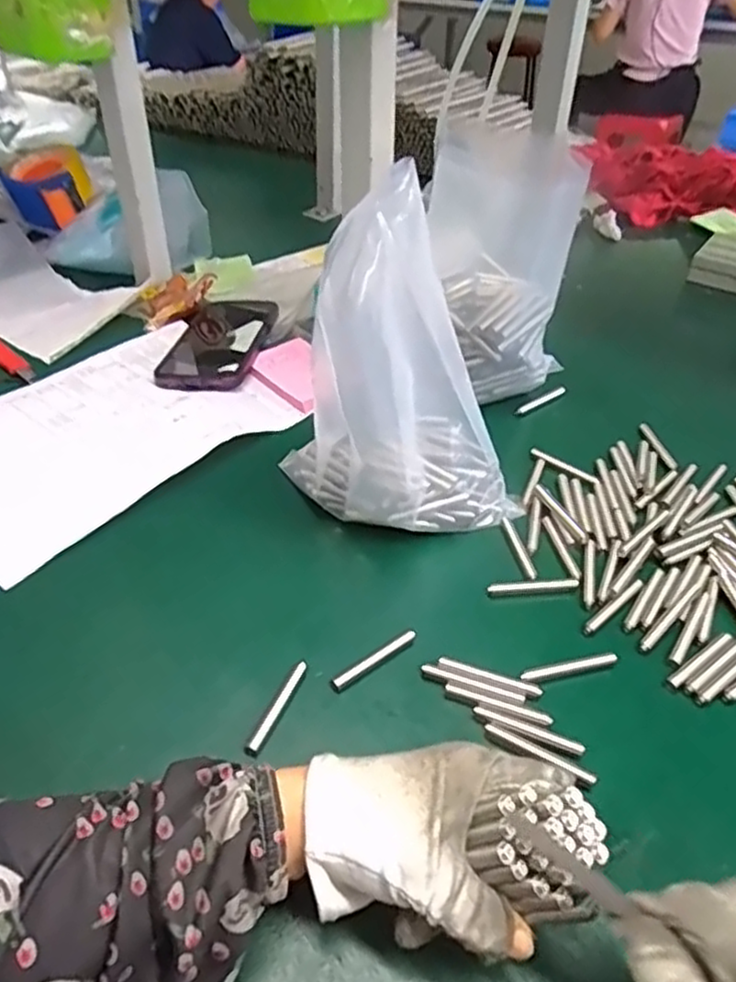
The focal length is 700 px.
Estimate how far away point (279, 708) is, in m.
0.37
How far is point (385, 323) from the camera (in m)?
0.39
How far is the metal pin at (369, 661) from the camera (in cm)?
40.2
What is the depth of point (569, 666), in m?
0.40
